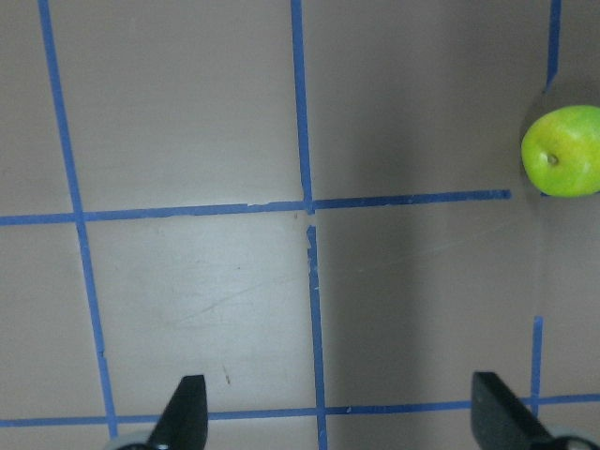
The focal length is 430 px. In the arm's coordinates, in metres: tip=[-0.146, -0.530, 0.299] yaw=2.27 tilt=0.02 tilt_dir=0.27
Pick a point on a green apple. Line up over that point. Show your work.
Green apple: pixel (561, 142)
Where the gripper would land: (318, 243)
Gap right in the image ≈ 0.214 m
Gap up in the image ≈ 0.097 m
Image right, in the arm's axes = (cos(yaw), sin(yaw)) = (cos(2.27), sin(2.27)) = (-0.644, 0.765)
Image up, in the arm's axes = (-sin(yaw), cos(yaw)) = (-0.765, -0.644)
Move = gap right × image right + gap up × image up = 0.214 × (-0.644, 0.765) + 0.097 × (-0.765, -0.644) = (-0.212, 0.101) m
Goal = tip + move = (-0.146, -0.530) + (-0.212, 0.101) = (-0.358, -0.429) m
Distance to move = √((-0.212)² + 0.101²) = 0.235 m
Lined up already (within 0.02 m)? 0.235 ≥ 0.02, so no
